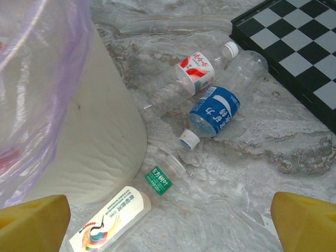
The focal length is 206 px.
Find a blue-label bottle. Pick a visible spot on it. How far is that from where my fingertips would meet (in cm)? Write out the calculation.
Where the fingertips would meet: pixel (171, 203), depth ≈ 9.3 cm
Blue-label bottle: pixel (216, 108), depth ≈ 32.5 cm
Ahead = object depth − fingertip depth = 32.5 − 9.3 = 23.2 cm
Right of the fingertips ≈ 7.5 cm
Down from the fingertips ≈ -6.3 cm
Total distance = √(ahead² + right² + down²) = √(23.2² + 7.5² + (-6.3)²) = 25.2 cm
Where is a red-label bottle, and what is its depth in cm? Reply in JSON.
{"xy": [195, 68], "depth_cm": 37.1}
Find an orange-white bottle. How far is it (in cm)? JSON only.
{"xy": [113, 220], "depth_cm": 29.2}
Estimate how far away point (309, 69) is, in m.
0.354
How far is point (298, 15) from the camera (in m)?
0.403
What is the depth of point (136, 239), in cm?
33.5
